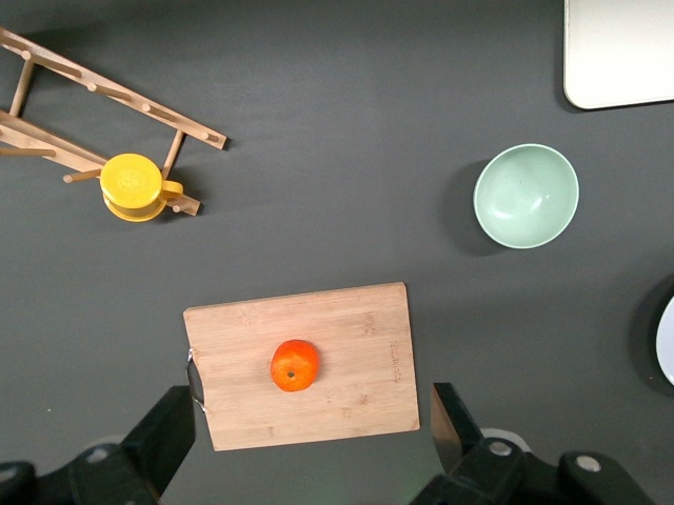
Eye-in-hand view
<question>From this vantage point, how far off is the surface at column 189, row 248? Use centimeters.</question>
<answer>Roughly 59.8 cm.</answer>
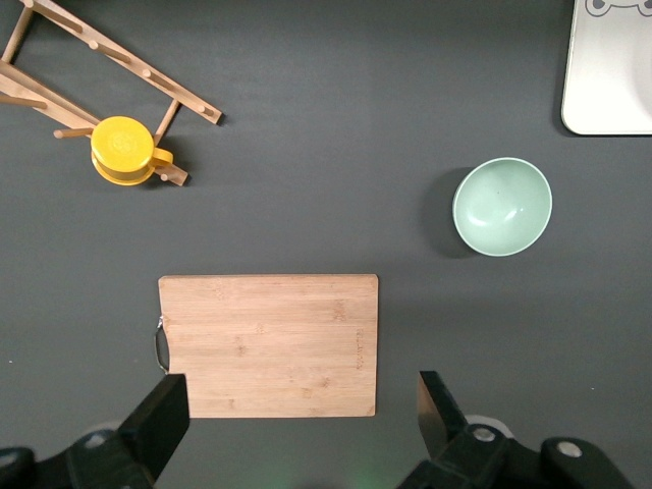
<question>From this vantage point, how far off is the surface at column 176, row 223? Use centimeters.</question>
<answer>Roughly 58.6 cm.</answer>
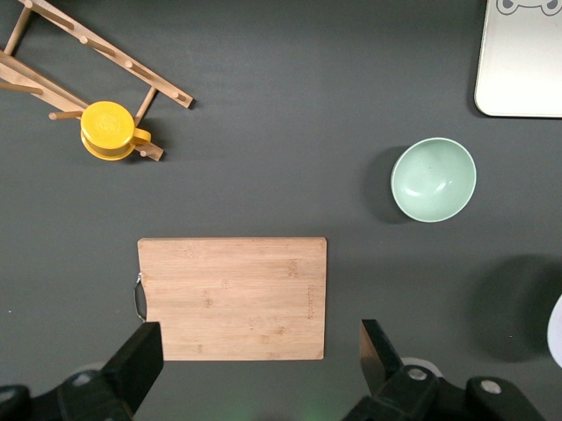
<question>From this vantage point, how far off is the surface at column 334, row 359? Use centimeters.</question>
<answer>Roughly 66.0 cm.</answer>
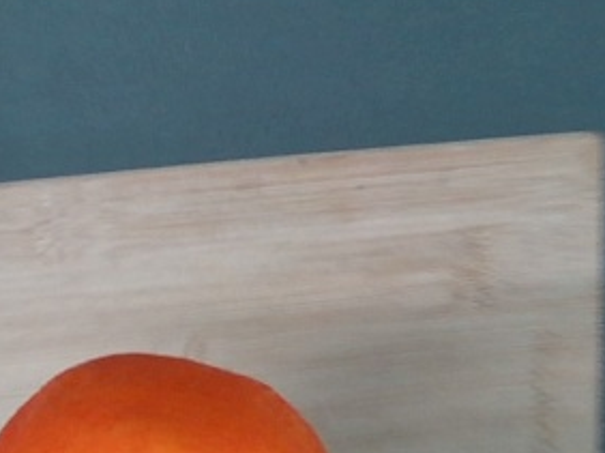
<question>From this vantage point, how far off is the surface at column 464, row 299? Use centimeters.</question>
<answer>Roughly 37.3 cm.</answer>
